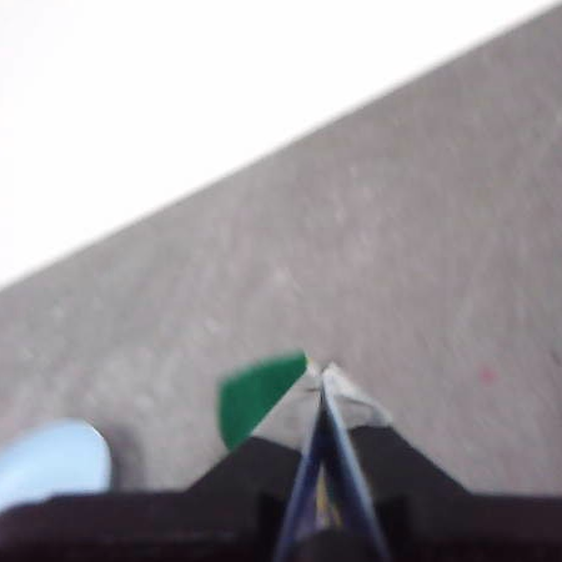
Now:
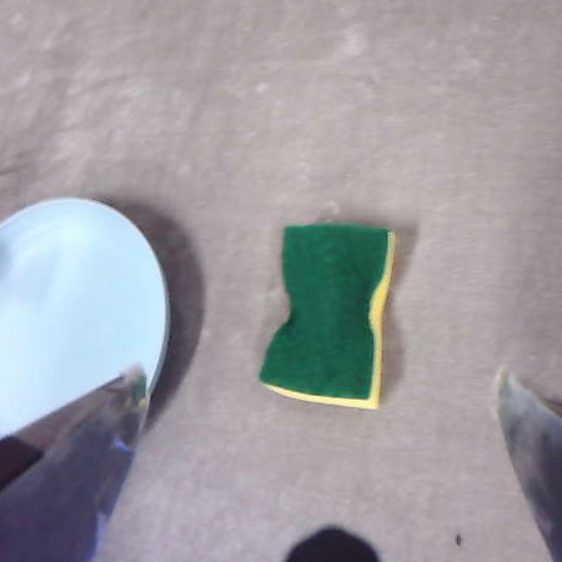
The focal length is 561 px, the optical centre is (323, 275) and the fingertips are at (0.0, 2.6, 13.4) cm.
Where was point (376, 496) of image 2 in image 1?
out of view
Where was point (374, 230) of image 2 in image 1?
[294, 359]
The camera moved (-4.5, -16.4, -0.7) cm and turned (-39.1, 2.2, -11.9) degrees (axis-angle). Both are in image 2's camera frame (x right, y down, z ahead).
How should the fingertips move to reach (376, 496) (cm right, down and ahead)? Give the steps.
Same point in image 1: out of view, so can't triangulate
Estimated depth ≈ 30.8 cm
Right of the camera = (x - centre x) · depth / focal length = (376 - 323) · 30.8 / 561 = 2.9 cm
Down from the camera = (y - centre y) · depth / focal length = (496 - 275) · 30.8 / 561 = 12.1 cm
From the fingertips = (right, down, depth) - fingertips = (2.9, 12.1, 30.8) - (0.0, 2.6, 13.4) = (2.9, 9.5, 17.4) cm
Between the fingers? no
